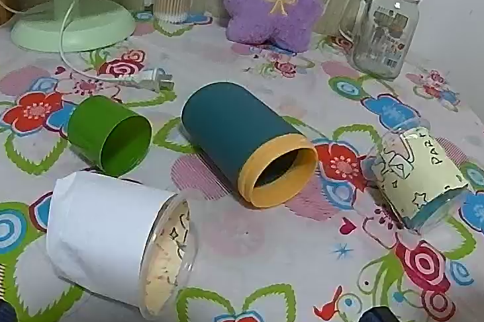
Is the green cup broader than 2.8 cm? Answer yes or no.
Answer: Yes
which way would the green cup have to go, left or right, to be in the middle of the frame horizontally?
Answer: Right
